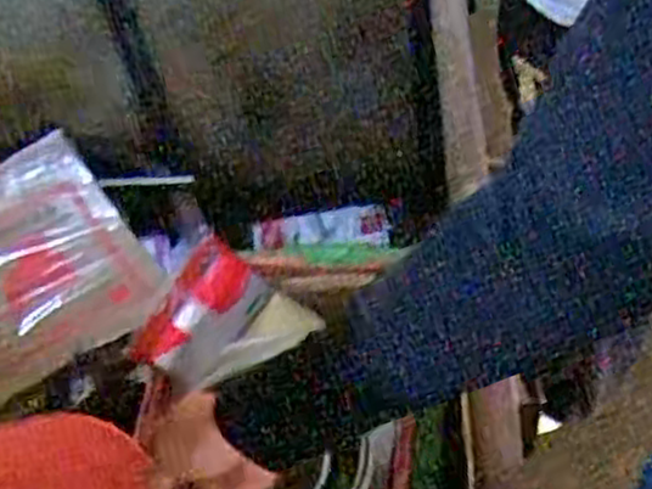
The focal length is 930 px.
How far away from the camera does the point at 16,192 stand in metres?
1.305

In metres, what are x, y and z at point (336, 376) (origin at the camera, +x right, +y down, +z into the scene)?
(0.011, 0.143, 1.003)

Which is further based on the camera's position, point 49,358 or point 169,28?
point 169,28

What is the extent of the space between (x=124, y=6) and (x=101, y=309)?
1.272ft

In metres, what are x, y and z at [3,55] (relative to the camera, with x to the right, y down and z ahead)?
(-0.426, -0.249, 1.274)

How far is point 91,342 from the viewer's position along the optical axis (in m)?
1.158

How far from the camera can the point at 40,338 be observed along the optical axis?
1.168 metres

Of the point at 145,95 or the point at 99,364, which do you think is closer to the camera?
the point at 99,364

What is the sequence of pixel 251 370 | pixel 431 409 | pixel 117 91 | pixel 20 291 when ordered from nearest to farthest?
pixel 431 409 → pixel 251 370 → pixel 20 291 → pixel 117 91

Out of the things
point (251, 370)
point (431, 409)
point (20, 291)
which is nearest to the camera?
point (431, 409)

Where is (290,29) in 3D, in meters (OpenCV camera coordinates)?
(-0.048, -0.293, 1.297)

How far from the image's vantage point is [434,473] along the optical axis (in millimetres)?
923

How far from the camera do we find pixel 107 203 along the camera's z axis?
51.92 inches

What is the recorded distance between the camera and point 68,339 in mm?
1168

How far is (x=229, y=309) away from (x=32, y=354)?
25.8cm

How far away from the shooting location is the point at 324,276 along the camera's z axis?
1101mm

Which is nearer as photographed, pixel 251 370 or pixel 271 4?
pixel 251 370

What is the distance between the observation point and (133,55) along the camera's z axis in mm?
1299

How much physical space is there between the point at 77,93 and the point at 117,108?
6.0 cm

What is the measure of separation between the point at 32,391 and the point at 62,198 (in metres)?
0.338

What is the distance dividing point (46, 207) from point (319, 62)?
1.422ft

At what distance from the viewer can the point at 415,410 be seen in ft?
3.054

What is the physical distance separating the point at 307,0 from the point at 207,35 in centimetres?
14.3
